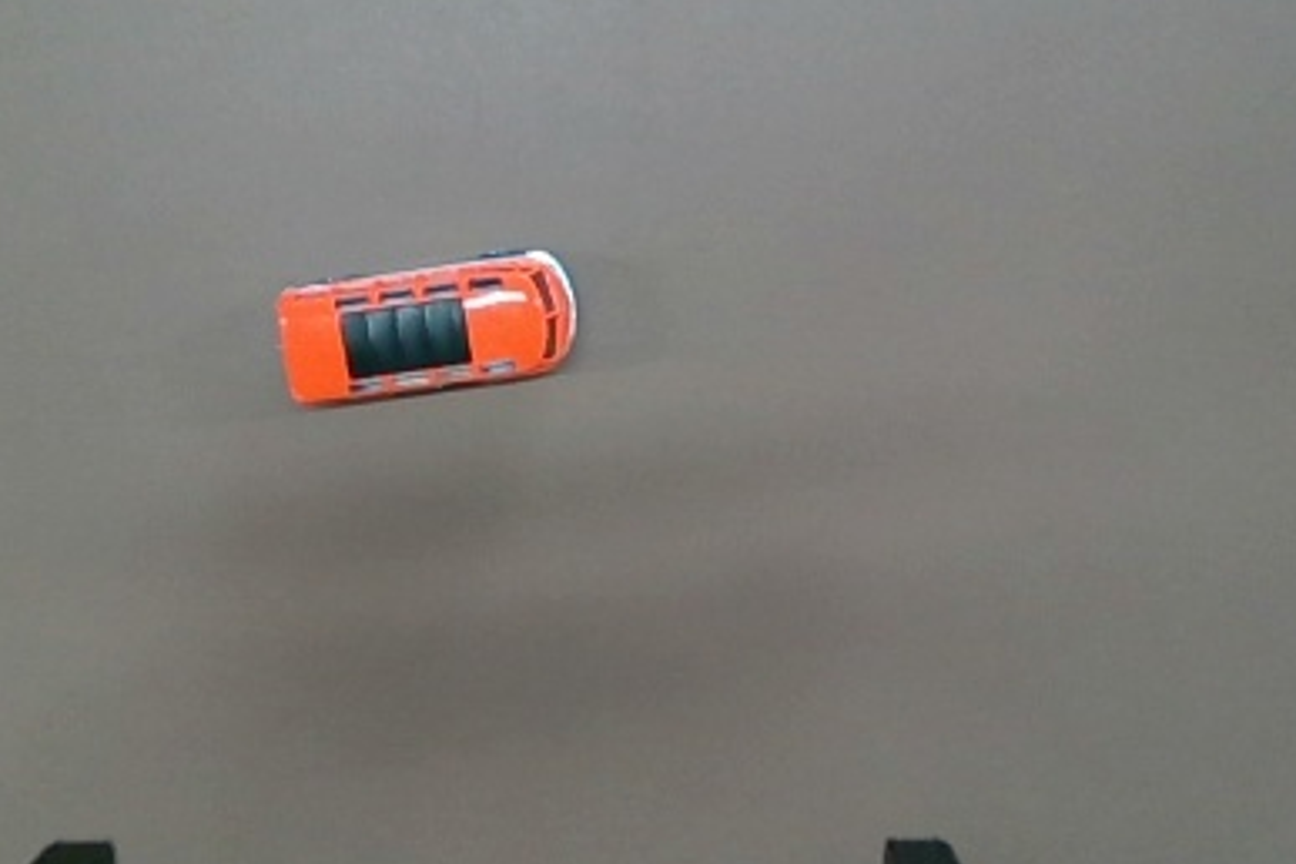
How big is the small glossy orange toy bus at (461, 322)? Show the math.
Physical span ≈ 12.1 cm
Edges: (283, 348), (574, 306)
Span in the image = √((574 - 283)² + (348 - 306)²) = 294 px
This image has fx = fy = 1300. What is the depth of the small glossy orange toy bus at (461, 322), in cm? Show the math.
Distance = focal length × physical span / span in the image = 1300 × 12.1 / 294 = 53.5 cm
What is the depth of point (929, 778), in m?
0.610
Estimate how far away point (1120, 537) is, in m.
0.595
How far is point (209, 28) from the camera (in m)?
0.551
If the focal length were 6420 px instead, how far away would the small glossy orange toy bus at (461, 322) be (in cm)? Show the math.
Distance = focal length × physical span / span in the image = 6420 × 12.1 / 294 = 264.2 cm
